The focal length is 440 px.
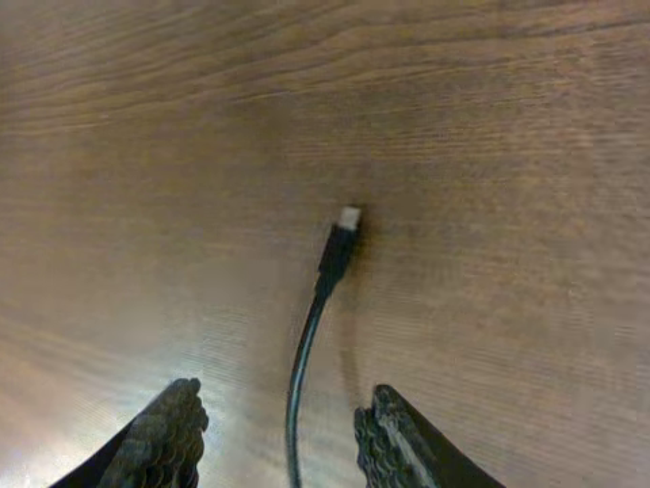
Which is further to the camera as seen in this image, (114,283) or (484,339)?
(114,283)

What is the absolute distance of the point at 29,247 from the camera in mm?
305

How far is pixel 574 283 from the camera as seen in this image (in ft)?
0.415

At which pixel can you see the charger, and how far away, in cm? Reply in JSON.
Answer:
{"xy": [325, 274], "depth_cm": 15.9}

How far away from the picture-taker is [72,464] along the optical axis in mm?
310

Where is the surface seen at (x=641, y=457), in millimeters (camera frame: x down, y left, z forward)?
(56, -83, 123)

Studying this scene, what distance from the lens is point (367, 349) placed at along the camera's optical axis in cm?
16.4

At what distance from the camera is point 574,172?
0.404 ft

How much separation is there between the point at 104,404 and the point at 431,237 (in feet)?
0.791

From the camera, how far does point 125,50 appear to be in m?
0.218

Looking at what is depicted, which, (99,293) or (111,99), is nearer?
(111,99)

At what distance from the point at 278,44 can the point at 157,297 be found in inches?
5.54

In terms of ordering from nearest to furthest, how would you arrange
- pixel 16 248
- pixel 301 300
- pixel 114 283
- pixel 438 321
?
pixel 438 321 < pixel 301 300 < pixel 114 283 < pixel 16 248

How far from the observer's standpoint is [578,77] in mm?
120

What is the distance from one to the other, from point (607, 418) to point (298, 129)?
0.133 metres

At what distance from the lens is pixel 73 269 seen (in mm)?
273

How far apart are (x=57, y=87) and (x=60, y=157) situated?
43mm

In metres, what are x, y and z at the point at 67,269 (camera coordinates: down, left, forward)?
(0.017, 0.171, 0.277)
